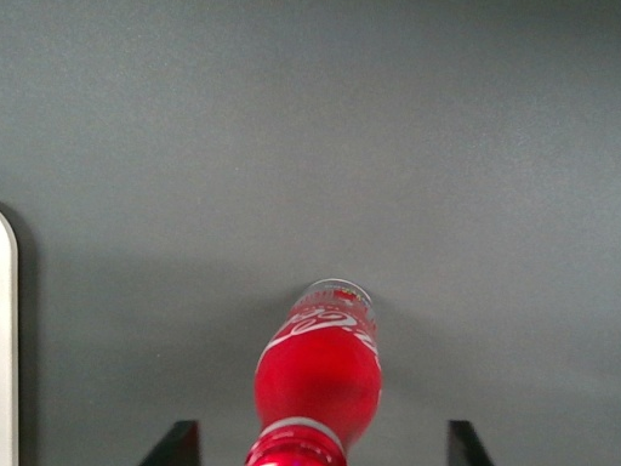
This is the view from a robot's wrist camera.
Measure the gap from the fingertips to the bottle.
26 mm.
